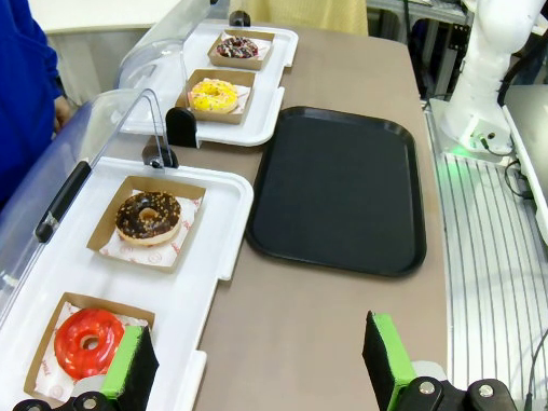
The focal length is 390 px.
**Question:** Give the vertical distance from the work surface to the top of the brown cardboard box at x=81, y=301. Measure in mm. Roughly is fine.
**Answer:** approximately 33 millimetres

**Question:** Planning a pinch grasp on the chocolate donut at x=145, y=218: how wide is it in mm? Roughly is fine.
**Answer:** approximately 90 millimetres

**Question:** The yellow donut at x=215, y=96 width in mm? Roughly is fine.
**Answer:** approximately 90 millimetres

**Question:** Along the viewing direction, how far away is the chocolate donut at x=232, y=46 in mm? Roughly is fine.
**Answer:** approximately 839 millimetres

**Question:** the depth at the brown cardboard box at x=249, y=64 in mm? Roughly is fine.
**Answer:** approximately 819 millimetres

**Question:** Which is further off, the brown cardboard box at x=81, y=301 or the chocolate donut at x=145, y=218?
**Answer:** the chocolate donut

